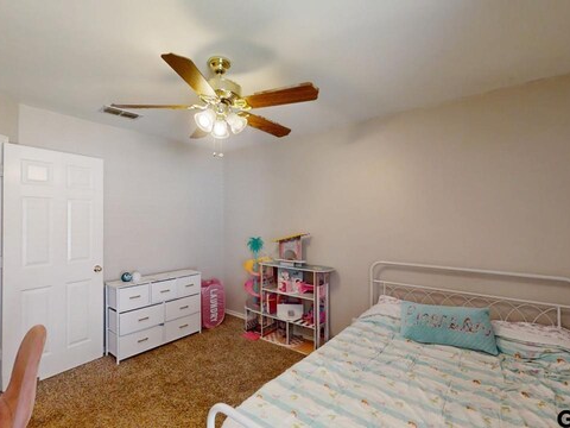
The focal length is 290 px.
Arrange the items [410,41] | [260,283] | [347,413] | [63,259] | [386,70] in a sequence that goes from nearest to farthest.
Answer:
[347,413], [410,41], [386,70], [63,259], [260,283]

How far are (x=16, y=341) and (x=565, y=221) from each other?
4.35m

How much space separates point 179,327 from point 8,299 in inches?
62.5

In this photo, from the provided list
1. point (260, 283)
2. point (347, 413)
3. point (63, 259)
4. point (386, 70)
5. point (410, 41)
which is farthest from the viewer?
point (260, 283)

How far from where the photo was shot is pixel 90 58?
5.90 ft

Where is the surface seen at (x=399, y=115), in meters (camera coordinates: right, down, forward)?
(1.09, -0.94, 2.83)

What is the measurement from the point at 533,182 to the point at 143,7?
2816 mm

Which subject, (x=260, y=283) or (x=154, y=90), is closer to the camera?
(x=154, y=90)

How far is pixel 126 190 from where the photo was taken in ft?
10.5

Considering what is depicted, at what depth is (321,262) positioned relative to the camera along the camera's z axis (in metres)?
3.31

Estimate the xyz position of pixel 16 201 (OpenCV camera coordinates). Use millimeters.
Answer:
(-2239, -103, 2287)

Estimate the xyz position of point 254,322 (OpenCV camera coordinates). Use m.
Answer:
(-0.40, 1.39, 3.67)

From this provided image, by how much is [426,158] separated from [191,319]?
3.07 m

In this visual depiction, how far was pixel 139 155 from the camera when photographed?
3.30m

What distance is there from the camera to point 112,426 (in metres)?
1.91

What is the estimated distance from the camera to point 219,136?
70.8 inches

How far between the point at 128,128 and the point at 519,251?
3.89 m

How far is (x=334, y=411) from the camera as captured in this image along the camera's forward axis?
1.33m

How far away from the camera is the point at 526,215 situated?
2283mm

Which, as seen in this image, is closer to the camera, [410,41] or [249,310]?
[410,41]

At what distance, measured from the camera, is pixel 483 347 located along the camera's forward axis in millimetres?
1970

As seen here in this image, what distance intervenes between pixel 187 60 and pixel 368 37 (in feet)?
3.37
